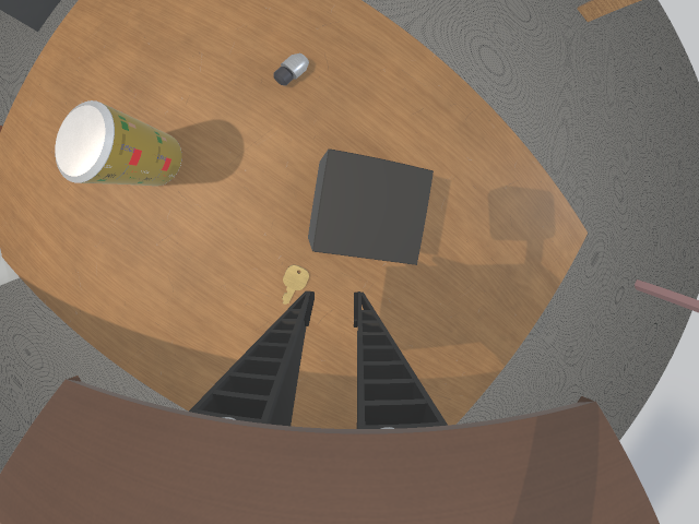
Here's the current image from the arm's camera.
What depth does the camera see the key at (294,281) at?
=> Approximately 0.300 m.
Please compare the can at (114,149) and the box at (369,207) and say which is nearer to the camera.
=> The can.
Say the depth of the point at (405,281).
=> Approximately 0.325 m.
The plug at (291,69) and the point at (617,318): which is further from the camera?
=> The point at (617,318).
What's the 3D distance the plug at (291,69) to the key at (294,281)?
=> Approximately 0.205 m.
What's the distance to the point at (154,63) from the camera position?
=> Approximately 0.227 m.
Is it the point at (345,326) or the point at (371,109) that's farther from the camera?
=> The point at (345,326).
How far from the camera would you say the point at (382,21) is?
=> Approximately 0.260 m.
